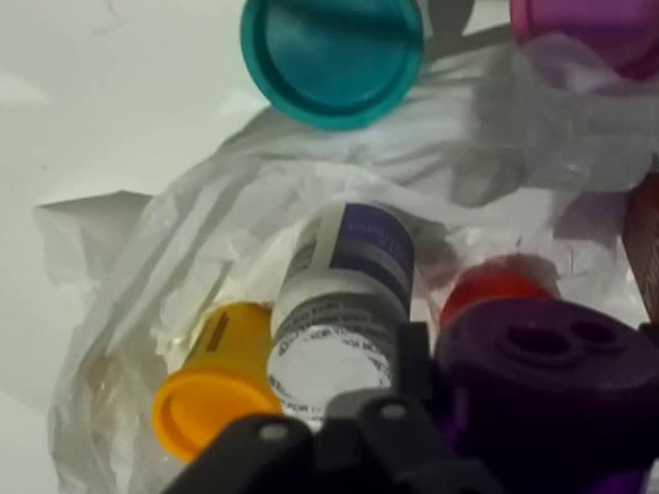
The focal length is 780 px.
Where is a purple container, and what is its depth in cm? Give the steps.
Position in the image: (554, 377)
Edges: (439, 374), (656, 456)
Size in the image = sqrt((656 - 439)^2 + (456 - 374)^2) = 232 px
Actual size: about 4.1 cm
Distance from the camera = focal length * actual size / size in the image = 780 * 4.1 / 232 = 13.8 cm
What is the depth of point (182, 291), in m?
0.320
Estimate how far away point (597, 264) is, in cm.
30.7
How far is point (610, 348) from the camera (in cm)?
15.0
